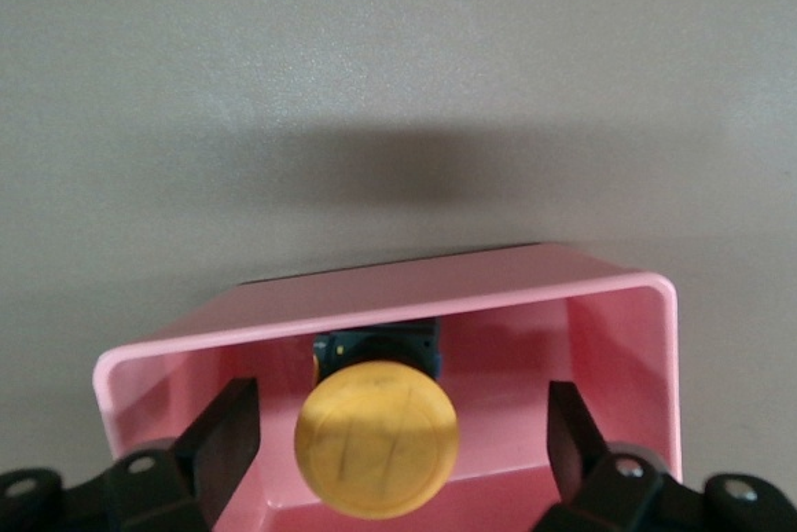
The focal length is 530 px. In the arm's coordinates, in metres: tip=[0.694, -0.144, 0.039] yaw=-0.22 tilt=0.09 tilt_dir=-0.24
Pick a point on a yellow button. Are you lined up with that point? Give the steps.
Yellow button: pixel (374, 439)
Going straight down, the gripper lands at: (408, 397)
Gap right in the image ~ -0.008 m
Gap up in the image ~ 0.010 m (as if seen from straight overhead; perspective puts the point's pixel below the landing spot)
Image right, in the arm's axes = (cos(yaw), sin(yaw)) = (cos(-0.22), sin(-0.22)) = (0.976, -0.218)
Image up, in the arm's axes = (-sin(yaw), cos(yaw)) = (0.218, 0.976)
Move = gap right * image right + gap up * image up = -0.008 * (0.976, -0.218) + 0.010 * (0.218, 0.976) = (-0.006, 0.012) m
Goal = tip + move = (0.694, -0.144) + (-0.006, 0.012) = (0.688, -0.132) m
Distance to move = sqrt((-0.006)**2 + 0.012**2) = 0.013 m
Lined up (within 0.02 m)? 0.013 < 0.02, so yes
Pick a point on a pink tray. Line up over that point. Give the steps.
Pink tray: pixel (414, 286)
Going straight down, the gripper lands at: (408, 397)
Gap right in the image ~ 0.002 m
Gap up in the image ~ 0.036 m
Image right, in the arm's axes = (cos(yaw), sin(yaw)) = (cos(-0.22), sin(-0.22)) = (0.976, -0.218)
Image up, in the arm's axes = (-sin(yaw), cos(yaw)) = (0.218, 0.976)
Move = gap right * image right + gap up * image up = 0.002 * (0.976, -0.218) + 0.036 * (0.218, 0.976) = (0.010, 0.035) m
Goal = tip + move = (0.694, -0.144) + (0.010, 0.035) = (0.704, -0.109) m
Distance to move = sqrt(0.010**2 + 0.035**2) = 0.036 m
Lined up before the move (within 0.02 m)? 0.036 >= 0.02, so no
